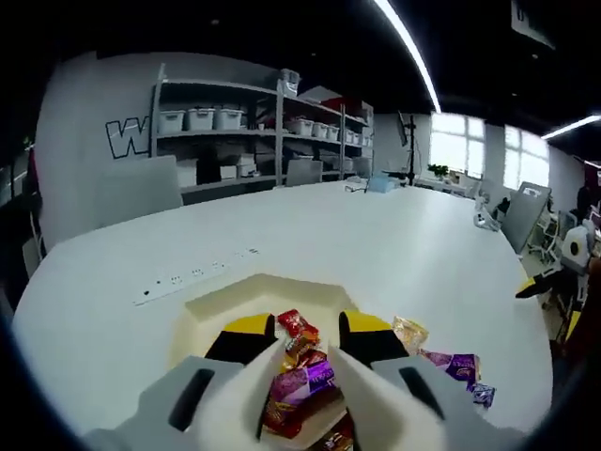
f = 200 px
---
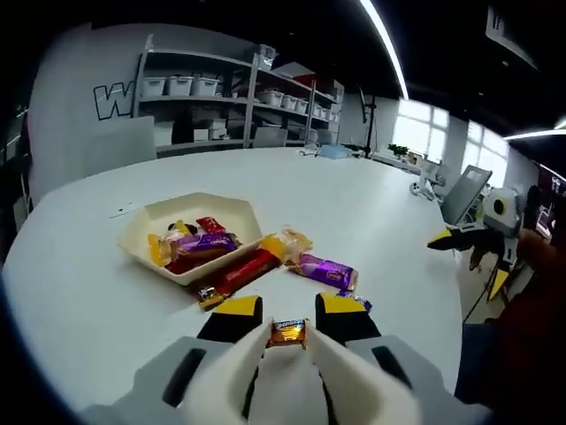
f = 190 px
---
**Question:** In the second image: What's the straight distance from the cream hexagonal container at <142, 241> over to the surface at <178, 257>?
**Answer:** 0.11 meters

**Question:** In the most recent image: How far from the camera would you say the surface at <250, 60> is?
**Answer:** 1.89 meters

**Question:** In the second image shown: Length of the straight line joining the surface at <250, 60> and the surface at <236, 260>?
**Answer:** 2.76 meters

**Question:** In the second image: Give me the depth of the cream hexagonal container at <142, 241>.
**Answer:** 0.21 meters

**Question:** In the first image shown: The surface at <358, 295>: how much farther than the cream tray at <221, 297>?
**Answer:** 0.05 meters

